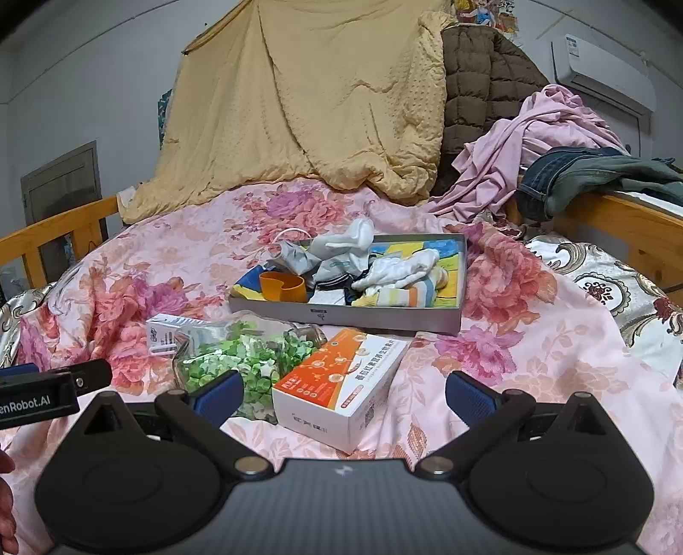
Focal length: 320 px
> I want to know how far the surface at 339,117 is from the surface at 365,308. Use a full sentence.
Measured point to point, the surface at 339,117 and the surface at 365,308 are 90.6 cm apart.
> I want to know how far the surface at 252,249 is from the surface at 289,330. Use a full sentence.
Measured point to point, the surface at 252,249 and the surface at 289,330 are 41.5 cm apart.
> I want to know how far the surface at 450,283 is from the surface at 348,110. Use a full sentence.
Measured point to point, the surface at 450,283 and the surface at 348,110 are 87.1 cm apart.
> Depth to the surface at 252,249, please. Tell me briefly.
The depth at the surface at 252,249 is 69.3 cm.
